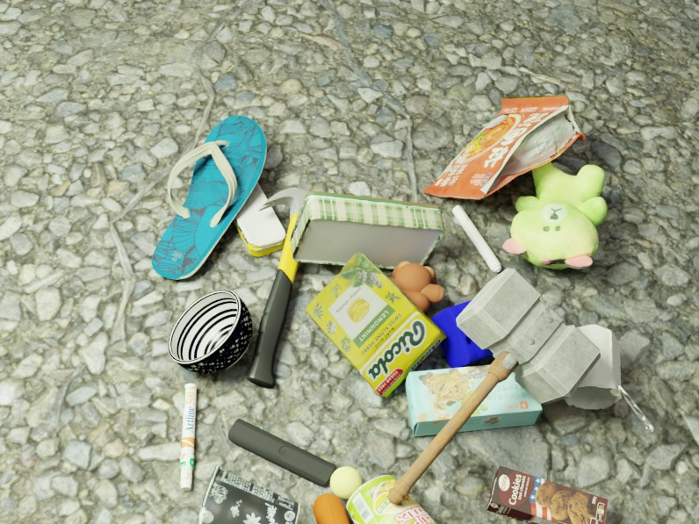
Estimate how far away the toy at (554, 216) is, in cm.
122.5
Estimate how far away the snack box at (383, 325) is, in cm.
111.5
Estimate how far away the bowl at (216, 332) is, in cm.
109.3
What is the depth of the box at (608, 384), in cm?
107.8
